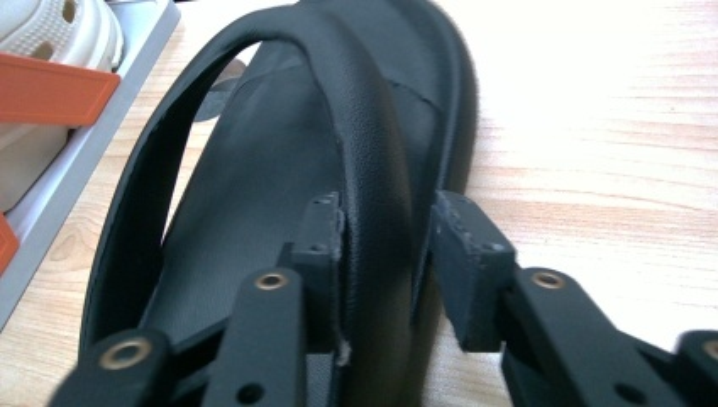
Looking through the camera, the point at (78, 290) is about 17.2 cm away.
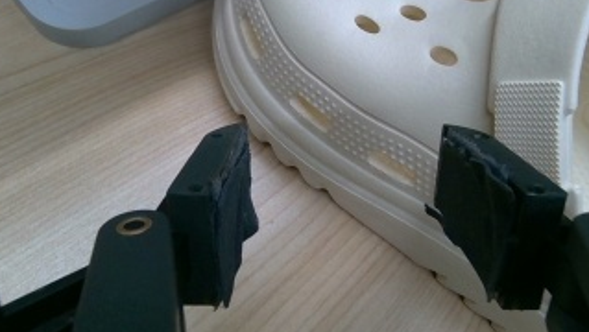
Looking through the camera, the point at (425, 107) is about 12.6 cm away.
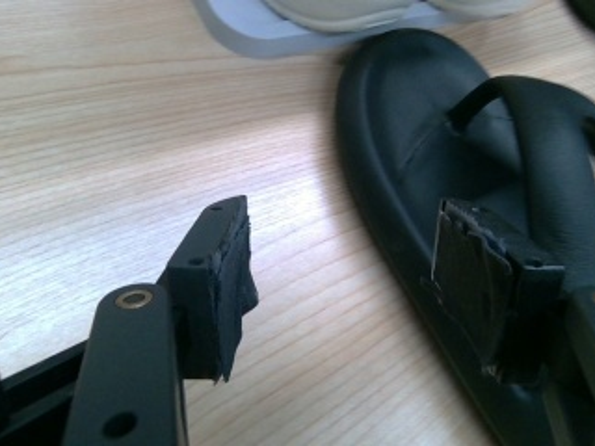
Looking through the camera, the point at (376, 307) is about 16.5 cm away.
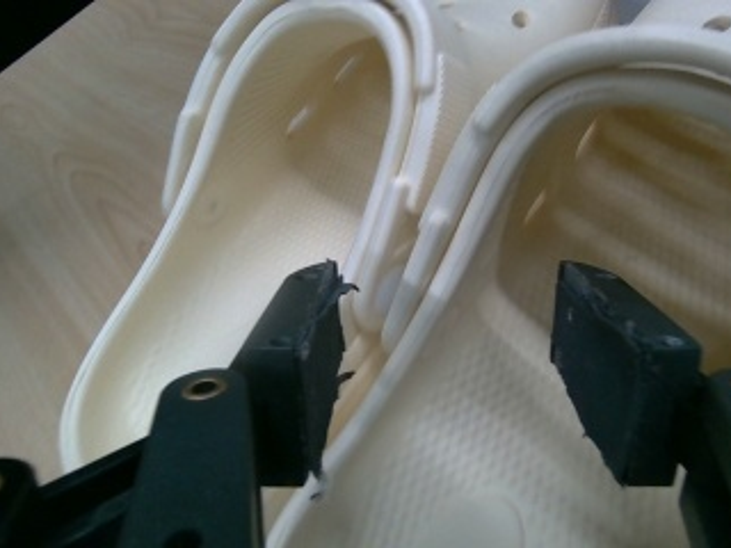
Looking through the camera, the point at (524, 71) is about 9.4 cm away.
